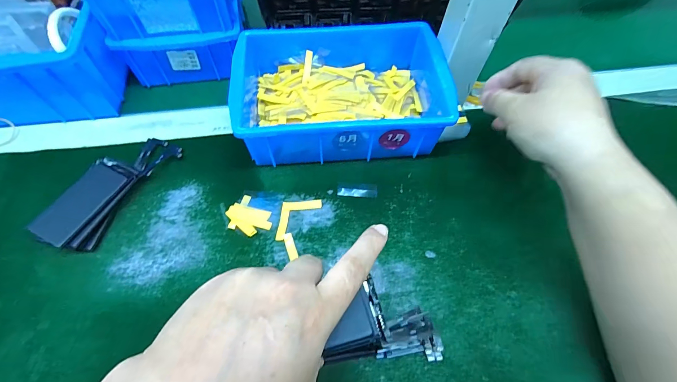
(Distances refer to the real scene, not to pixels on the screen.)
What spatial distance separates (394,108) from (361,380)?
249mm

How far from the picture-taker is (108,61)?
333 millimetres

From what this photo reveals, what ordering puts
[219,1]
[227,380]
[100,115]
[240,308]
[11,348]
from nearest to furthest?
[227,380], [240,308], [11,348], [219,1], [100,115]

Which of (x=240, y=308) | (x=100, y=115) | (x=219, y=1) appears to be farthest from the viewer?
(x=100, y=115)

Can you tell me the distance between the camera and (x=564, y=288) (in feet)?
0.871

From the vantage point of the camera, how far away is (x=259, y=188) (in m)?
0.307

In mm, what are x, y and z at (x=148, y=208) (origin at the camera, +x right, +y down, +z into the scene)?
(-177, 16, 292)

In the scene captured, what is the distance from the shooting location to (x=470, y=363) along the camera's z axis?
9.24 inches

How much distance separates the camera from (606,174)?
0.633 feet

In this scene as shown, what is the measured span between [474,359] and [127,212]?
317 millimetres

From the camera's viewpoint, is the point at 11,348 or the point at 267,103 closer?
the point at 11,348

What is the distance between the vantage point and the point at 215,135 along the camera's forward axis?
33.5 centimetres

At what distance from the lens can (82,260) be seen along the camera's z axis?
262 millimetres

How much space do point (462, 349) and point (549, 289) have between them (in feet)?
0.311

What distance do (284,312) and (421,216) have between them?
187 mm

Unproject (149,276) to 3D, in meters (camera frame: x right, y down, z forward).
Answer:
(-0.157, 0.071, 0.260)

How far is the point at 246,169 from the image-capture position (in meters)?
0.317

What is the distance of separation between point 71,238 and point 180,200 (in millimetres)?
84

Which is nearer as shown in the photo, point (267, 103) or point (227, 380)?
point (227, 380)

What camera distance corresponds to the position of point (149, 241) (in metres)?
0.277

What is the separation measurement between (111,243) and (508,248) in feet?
1.144

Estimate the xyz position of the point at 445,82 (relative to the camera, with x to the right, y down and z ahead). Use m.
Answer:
(0.098, -0.099, 0.290)

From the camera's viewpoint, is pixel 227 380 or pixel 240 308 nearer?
pixel 227 380
